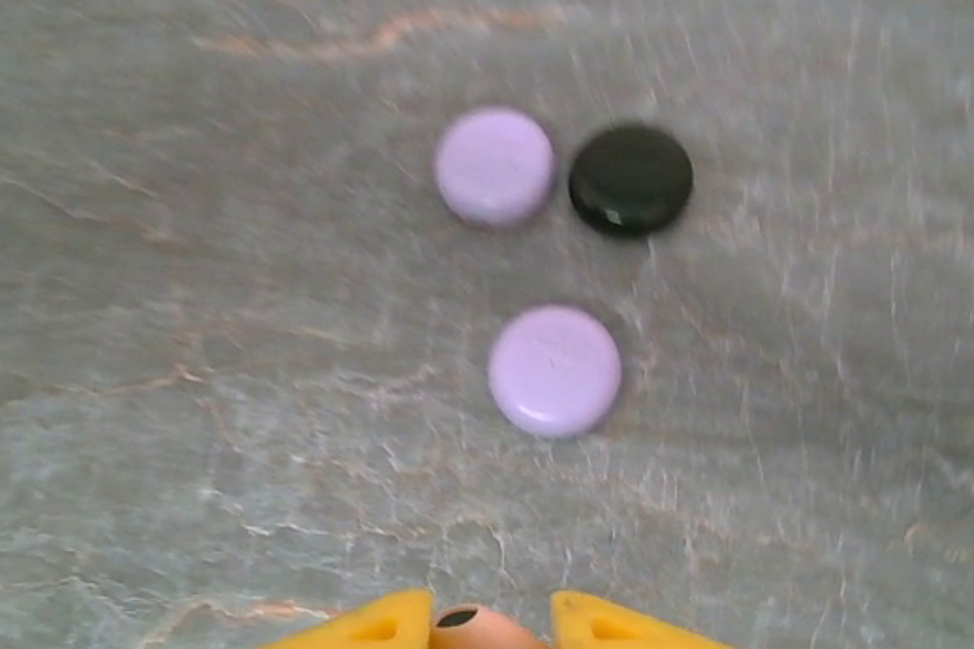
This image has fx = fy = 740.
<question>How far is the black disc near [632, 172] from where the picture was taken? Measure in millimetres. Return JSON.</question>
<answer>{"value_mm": 287}</answer>
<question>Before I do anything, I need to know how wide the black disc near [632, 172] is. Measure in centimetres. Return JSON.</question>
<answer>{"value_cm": 4.7}</answer>
